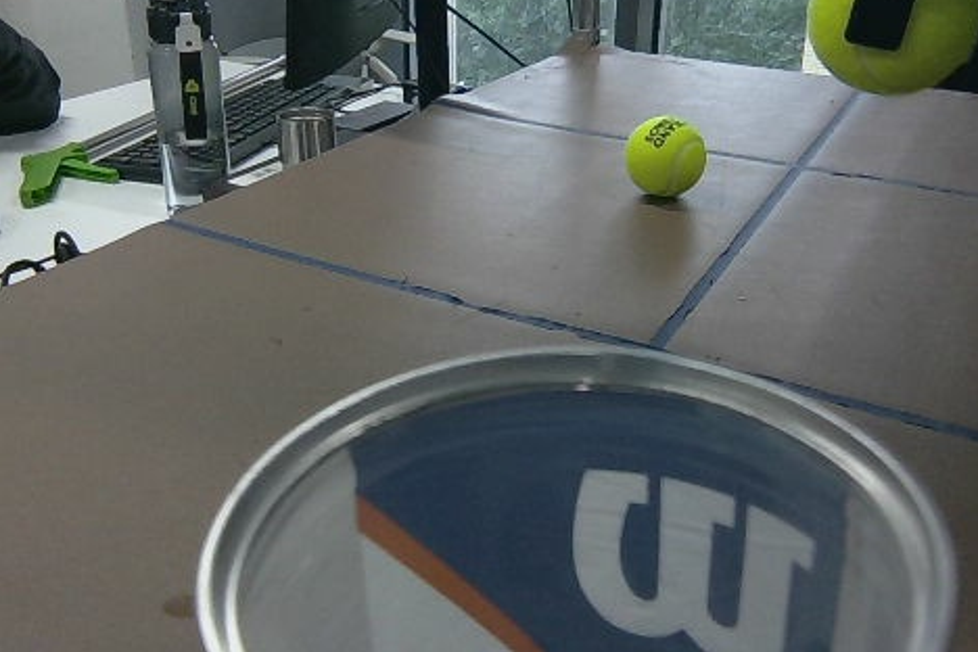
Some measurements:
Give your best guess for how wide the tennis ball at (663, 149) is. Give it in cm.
6.4
